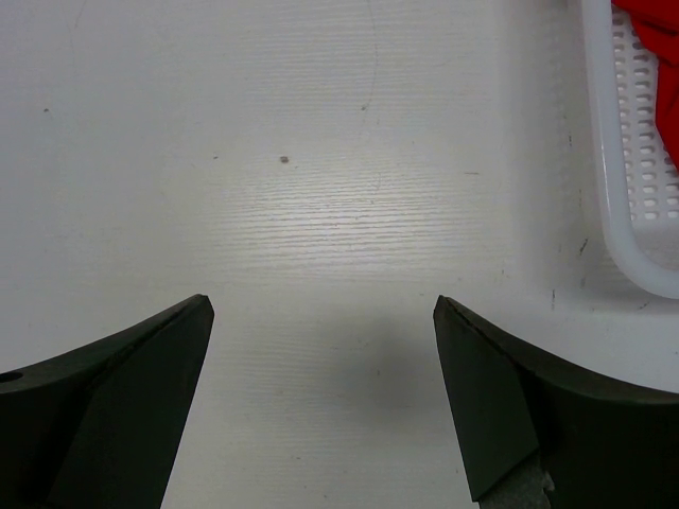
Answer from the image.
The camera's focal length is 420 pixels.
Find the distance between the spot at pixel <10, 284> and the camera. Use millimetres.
343 millimetres
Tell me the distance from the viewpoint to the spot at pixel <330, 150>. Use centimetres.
32.2 centimetres
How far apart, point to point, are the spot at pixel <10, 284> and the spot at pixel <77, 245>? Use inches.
2.7 inches
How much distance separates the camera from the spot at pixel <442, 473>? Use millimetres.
311 millimetres
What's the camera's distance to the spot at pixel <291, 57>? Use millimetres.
326 millimetres
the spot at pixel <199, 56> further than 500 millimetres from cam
no
